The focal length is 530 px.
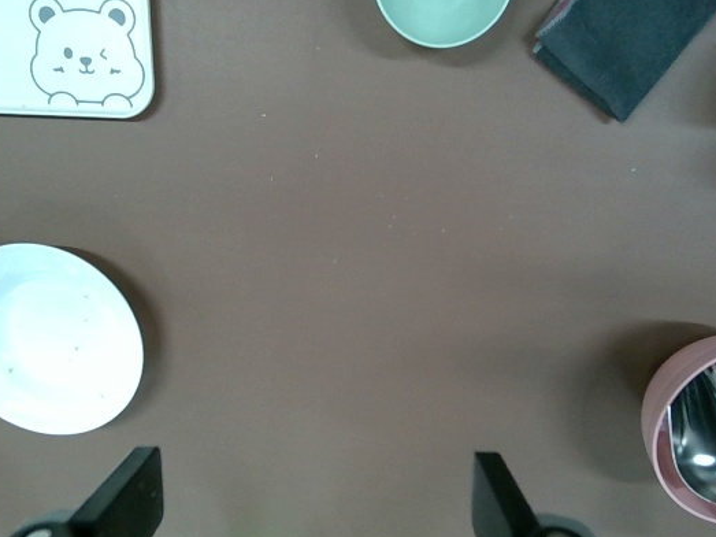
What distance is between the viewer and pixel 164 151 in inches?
21.25

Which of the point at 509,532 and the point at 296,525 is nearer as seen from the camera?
the point at 509,532

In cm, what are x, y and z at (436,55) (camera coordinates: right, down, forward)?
(7.4, -20.2, 50.3)

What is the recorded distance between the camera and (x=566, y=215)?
1.757 feet

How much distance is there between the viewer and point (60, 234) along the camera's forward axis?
1.871ft

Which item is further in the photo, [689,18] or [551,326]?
[551,326]

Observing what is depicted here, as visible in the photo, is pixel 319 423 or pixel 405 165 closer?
pixel 405 165

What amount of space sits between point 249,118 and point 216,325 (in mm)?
226

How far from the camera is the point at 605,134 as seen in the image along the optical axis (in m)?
0.513

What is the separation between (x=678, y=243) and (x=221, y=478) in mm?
577

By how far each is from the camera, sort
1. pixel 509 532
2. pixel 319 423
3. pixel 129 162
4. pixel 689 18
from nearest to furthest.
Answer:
pixel 509 532 < pixel 689 18 < pixel 129 162 < pixel 319 423

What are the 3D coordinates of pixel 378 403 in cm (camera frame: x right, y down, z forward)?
(2.3, 15.3, 60.2)

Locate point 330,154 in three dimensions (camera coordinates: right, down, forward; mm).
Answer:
(-28, -114, 532)

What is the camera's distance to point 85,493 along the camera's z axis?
65.7cm

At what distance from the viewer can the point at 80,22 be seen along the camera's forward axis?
0.508m

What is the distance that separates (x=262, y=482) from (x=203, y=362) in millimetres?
169

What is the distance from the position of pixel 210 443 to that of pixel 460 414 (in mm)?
297

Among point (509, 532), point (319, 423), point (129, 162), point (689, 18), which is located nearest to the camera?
point (509, 532)

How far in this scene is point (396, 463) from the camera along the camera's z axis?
0.622 meters

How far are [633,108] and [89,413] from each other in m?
0.654

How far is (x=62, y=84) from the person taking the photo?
524 mm

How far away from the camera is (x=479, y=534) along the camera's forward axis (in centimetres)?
14.0

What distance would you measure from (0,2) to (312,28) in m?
0.304
